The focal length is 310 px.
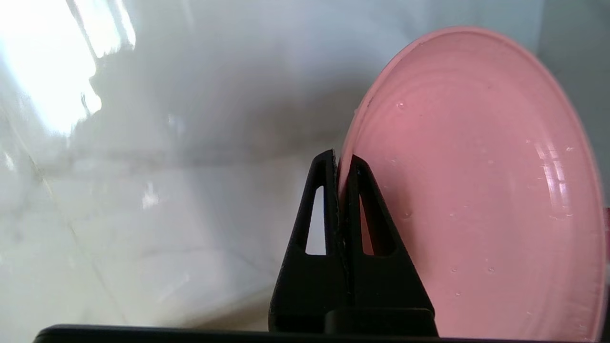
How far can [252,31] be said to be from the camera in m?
0.23

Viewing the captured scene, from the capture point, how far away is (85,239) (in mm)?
211

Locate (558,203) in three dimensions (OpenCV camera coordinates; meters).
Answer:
(0.176, 0.019, 0.212)

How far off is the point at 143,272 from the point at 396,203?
193 mm

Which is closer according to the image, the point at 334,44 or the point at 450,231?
the point at 450,231

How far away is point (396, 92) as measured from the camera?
17.0 cm

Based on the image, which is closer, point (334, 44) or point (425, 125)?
point (425, 125)

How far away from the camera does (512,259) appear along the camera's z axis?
0.684 ft

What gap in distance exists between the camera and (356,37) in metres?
0.26

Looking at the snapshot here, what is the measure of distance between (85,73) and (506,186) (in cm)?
28.7

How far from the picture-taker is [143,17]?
0.20m

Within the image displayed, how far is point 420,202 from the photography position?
185 millimetres

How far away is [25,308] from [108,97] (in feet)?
0.51

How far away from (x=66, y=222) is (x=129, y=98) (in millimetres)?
93

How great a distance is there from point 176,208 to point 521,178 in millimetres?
248

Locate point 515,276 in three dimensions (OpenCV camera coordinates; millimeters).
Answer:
(141, 67, 205)

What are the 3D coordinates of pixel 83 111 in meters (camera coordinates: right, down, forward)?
(-0.141, -0.041, 0.194)

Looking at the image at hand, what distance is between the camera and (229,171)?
0.773 feet

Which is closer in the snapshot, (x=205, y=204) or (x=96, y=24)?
(x=96, y=24)

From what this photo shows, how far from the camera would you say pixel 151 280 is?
237 millimetres

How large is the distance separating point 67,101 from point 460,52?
23.3cm
